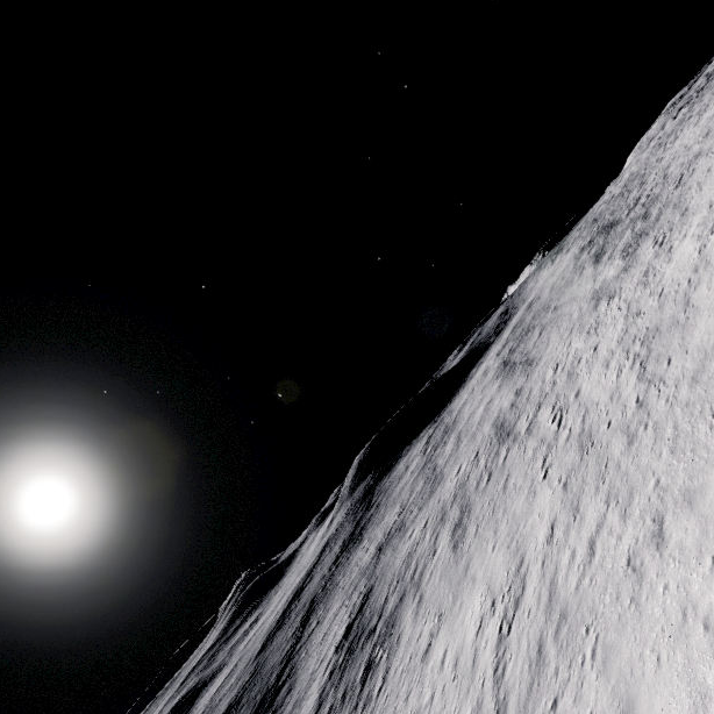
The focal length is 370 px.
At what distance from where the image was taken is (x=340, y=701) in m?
27.1

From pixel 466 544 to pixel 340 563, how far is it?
4026 cm

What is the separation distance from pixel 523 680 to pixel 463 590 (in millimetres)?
8444

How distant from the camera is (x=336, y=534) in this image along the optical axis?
73.6m

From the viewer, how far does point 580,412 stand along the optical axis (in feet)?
57.9

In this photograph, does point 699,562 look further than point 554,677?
No

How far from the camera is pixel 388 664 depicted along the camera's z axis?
23.4m

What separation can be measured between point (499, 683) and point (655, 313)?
15492 mm

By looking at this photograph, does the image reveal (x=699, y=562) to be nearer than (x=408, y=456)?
Yes

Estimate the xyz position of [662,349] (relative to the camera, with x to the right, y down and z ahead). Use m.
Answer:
(11.09, -0.25, 13.68)

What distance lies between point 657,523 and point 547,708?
577 cm

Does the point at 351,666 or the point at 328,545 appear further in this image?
the point at 328,545

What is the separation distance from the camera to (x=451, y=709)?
14.7 meters

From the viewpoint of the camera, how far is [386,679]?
2250 cm

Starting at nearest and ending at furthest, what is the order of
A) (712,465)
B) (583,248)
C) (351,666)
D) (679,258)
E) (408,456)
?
(712,465)
(679,258)
(351,666)
(583,248)
(408,456)

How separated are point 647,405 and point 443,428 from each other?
144 feet

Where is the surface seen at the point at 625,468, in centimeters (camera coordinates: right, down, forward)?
(855, 356, 1194)

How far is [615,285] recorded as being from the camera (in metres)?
23.9

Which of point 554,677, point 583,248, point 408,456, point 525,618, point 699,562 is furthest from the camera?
point 408,456

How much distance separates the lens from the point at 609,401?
1544 centimetres

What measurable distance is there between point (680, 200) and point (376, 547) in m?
42.3

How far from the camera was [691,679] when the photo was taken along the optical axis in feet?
21.6

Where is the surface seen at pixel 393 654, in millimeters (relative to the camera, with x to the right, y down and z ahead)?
(2362, 19065, 23597)
